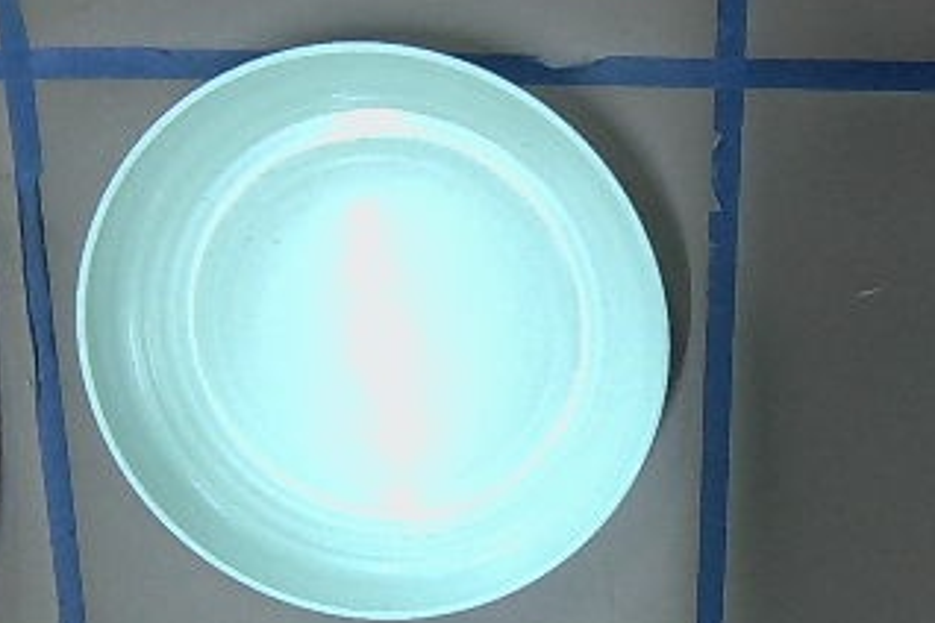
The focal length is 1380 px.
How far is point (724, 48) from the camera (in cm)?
45.1
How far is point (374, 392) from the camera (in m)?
0.480
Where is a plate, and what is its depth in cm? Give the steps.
Pixel: (374, 304)
Endpoints: (77, 332), (665, 332)
Span in pixels = 665 - 77 = 588 px
Physical span ≈ 19.7 cm
Distance = focal length × physical span / span in pixels = 1380 × 19.7 / 588 = 46.2 cm
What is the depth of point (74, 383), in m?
0.487
